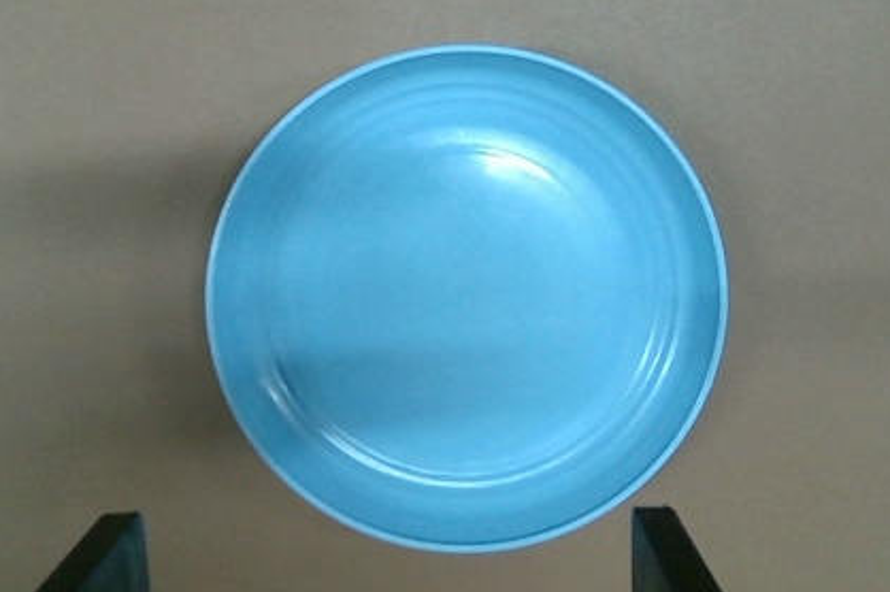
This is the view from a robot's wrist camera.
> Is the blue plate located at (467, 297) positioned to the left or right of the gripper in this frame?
Right.
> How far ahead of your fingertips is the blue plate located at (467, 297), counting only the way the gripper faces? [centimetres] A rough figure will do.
Around 17 centimetres.
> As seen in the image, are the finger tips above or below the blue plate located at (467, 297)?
Below.
